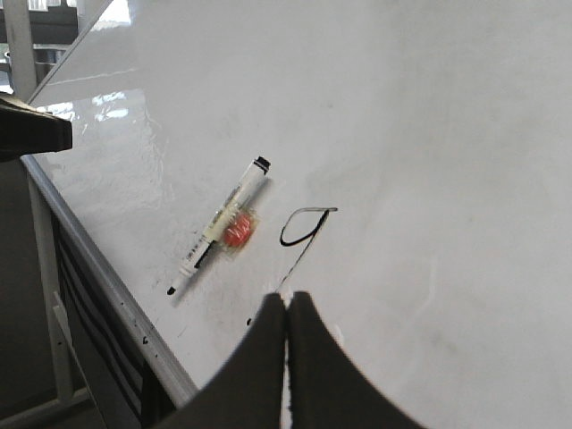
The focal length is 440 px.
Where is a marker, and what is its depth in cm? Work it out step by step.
Pixel: (255, 174)
Endpoints: (171, 294), (266, 160)
Apparent span = √((266 - 171)² + (294 - 160)²) = 164 px
Actual span ≈ 13.7 cm
Depth = focal length × actual span / apparent span = 440 × 13.7 / 164 = 36.8 cm
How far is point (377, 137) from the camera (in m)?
0.340
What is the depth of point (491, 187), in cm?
27.3
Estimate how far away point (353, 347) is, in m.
0.275
